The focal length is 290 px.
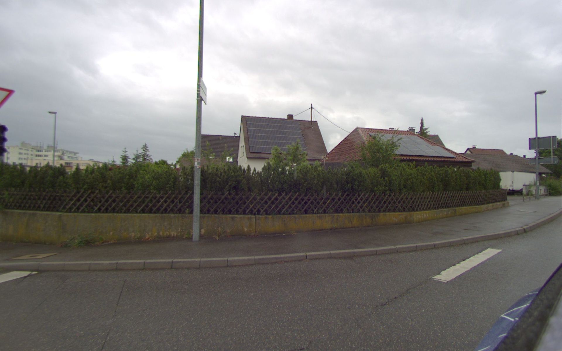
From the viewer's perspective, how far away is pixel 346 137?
897 inches

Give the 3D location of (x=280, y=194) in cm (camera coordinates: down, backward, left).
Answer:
(60, -797, -8)

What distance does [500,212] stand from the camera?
1112 cm

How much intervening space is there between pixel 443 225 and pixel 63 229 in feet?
33.4

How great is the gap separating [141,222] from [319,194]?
15.8 ft

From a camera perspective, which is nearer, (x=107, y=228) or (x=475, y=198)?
(x=107, y=228)

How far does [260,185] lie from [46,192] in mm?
5665

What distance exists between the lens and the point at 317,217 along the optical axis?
25.9 ft

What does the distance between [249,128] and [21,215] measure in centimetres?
2513

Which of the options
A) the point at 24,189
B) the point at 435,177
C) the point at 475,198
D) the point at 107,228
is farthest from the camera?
the point at 475,198

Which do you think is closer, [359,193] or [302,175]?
[302,175]

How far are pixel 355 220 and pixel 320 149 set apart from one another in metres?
24.7

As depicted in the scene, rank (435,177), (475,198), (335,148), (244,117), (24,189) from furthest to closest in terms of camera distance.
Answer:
(244,117) > (335,148) > (475,198) > (435,177) > (24,189)

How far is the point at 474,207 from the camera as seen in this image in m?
11.2

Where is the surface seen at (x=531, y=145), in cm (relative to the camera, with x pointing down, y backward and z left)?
(-195, -2227, -1948)

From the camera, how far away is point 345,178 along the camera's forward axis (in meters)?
8.37

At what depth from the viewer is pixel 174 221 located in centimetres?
738

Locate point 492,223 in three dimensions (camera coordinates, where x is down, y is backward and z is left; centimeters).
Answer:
(148, -878, -651)

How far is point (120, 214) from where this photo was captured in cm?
740

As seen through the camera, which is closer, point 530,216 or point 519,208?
point 530,216

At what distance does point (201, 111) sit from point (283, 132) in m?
26.1

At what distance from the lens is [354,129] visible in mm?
22062

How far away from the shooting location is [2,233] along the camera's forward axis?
807 centimetres
